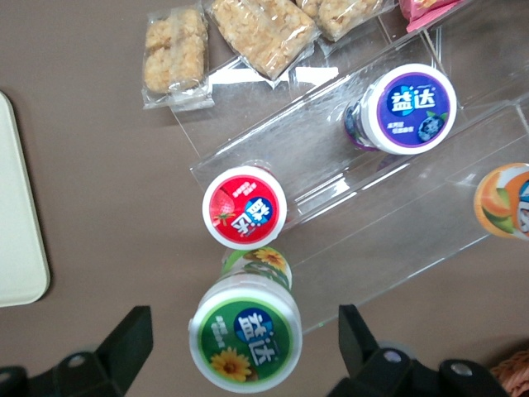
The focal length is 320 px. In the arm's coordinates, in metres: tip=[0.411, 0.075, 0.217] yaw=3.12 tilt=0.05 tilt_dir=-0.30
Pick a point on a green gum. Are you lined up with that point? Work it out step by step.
Green gum: at (246, 334)
Where the gripper would land: (248, 308)
Gap right in the image ≈ 0.000 m
Gap up in the image ≈ -0.008 m
Image right, in the arm's axes = (cos(yaw), sin(yaw)) = (cos(3.12), sin(3.12)) = (-1.000, 0.022)
Image up, in the arm's axes = (-sin(yaw), cos(yaw)) = (-0.022, -1.000)
Move = gap right × image right + gap up × image up = 0.000 × (-1.000, 0.022) + (-0.008) × (-0.022, -1.000) = (0.000, 0.008) m
Target = tip + move = (0.411, 0.075) + (0.000, 0.008) = (0.411, 0.083) m
Length of the move = √(0.000² + 0.008²) = 0.008 m
Lined up (within 0.02 m)? 0.008 < 0.02, so yes
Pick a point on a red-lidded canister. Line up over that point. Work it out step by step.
Red-lidded canister: at (245, 207)
Where the gripper would land: (248, 308)
Gap right in the image ≈ -0.007 m
Gap up in the image ≈ 0.043 m
Image right, in the arm's axes = (cos(yaw), sin(yaw)) = (cos(3.12), sin(3.12)) = (-1.000, 0.022)
Image up, in the arm's axes = (-sin(yaw), cos(yaw)) = (-0.022, -1.000)
Move = gap right × image right + gap up × image up = -0.007 × (-1.000, 0.022) + 0.043 × (-0.022, -1.000) = (0.006, -0.043) m
Target = tip + move = (0.411, 0.075) + (0.006, -0.043) = (0.417, 0.032) m
Length of the move = √(0.006² + (-0.043)²) = 0.043 m
Lined up before moving (within 0.02 m)? 0.043 ≥ 0.02, so no
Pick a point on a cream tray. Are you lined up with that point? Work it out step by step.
Cream tray: at (16, 215)
Where the gripper would land: (248, 308)
Gap right in the image ≈ -0.308 m
Gap up in the image ≈ 0.014 m
Image right, in the arm's axes = (cos(yaw), sin(yaw)) = (cos(3.12), sin(3.12)) = (-1.000, 0.022)
Image up, in the arm's axes = (-sin(yaw), cos(yaw)) = (-0.022, -1.000)
Move = gap right × image right + gap up × image up = -0.308 × (-1.000, 0.022) + 0.014 × (-0.022, -1.000) = (0.308, -0.021) m
Target = tip + move = (0.411, 0.075) + (0.308, -0.021) = (0.719, 0.054) m
Length of the move = √(0.308² + (-0.021)²) = 0.309 m
Lined up (within 0.02 m)? 0.309 ≥ 0.02, so no
